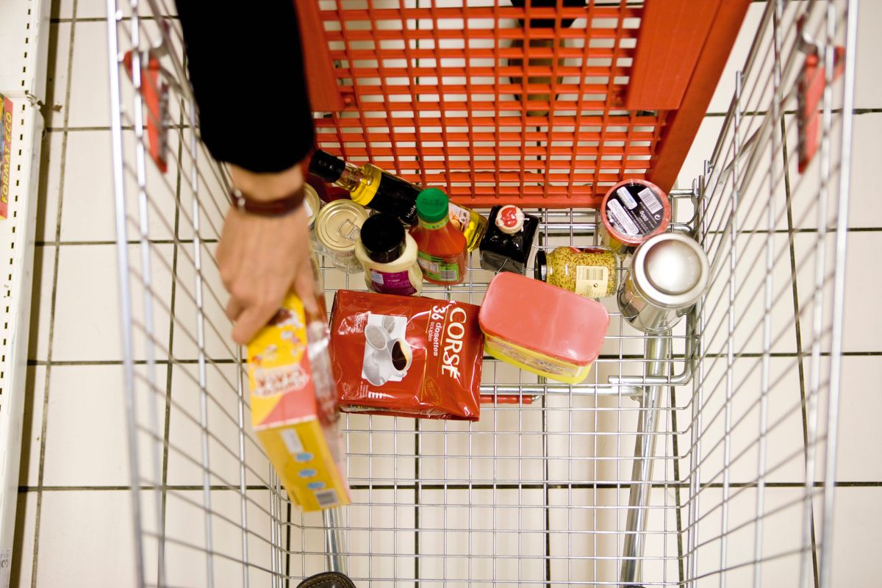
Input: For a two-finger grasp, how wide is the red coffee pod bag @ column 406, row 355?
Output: 179 mm
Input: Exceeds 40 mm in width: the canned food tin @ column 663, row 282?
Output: yes
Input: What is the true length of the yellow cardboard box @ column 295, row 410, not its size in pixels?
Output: 186 mm
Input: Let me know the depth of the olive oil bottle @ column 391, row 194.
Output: 1194 mm
